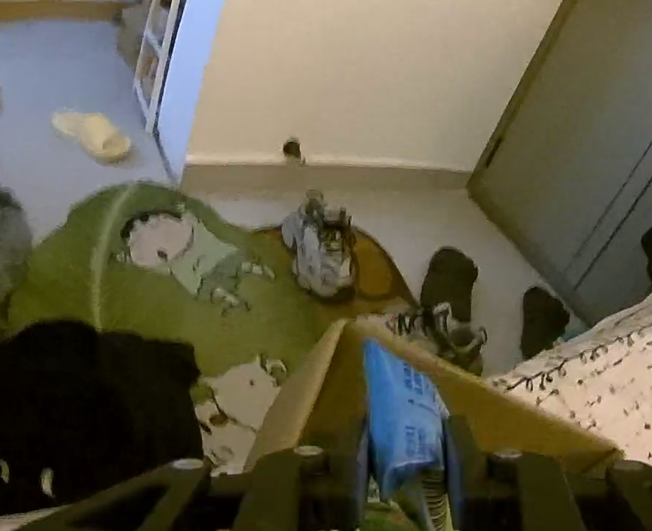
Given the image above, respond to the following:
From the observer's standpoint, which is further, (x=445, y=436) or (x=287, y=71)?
(x=287, y=71)

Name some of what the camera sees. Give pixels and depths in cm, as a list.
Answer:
- green cartoon rug (158, 276): 96.7 cm
- blue snack packet (401, 418): 12.5 cm
- open cardboard box (534, 418): 22.6 cm

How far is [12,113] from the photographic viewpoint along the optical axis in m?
1.218

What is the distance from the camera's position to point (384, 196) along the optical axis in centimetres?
144.8

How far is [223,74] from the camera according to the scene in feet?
3.525

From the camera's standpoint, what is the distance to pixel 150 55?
132.5 cm

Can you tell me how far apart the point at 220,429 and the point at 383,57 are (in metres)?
0.886

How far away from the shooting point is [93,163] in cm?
116.1

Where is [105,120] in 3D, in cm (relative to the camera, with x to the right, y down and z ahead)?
(-53.7, -34.5, 121.2)

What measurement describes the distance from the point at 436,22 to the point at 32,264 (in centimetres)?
100.6

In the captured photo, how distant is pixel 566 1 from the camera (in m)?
1.272

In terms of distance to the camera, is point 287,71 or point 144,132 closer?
point 287,71

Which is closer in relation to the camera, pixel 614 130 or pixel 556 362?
pixel 556 362

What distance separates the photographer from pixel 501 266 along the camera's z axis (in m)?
1.373

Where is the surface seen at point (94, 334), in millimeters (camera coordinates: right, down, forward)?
(-333, 93, 729)

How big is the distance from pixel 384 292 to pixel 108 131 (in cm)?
73.8

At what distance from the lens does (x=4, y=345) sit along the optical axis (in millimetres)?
652

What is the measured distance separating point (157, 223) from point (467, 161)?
3.067ft
